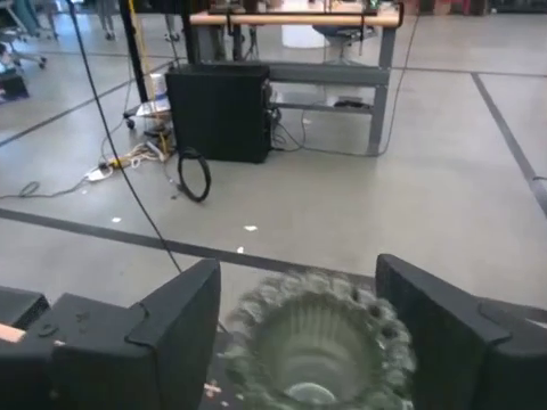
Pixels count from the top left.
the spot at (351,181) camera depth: 2.19 m
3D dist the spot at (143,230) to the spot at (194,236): 0.28 m
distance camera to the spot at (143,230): 1.86 m
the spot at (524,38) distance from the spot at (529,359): 5.62 m
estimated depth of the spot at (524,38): 4.40 m
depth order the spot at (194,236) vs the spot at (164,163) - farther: The spot at (164,163)
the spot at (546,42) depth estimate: 4.23 m
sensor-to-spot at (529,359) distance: 0.05 m
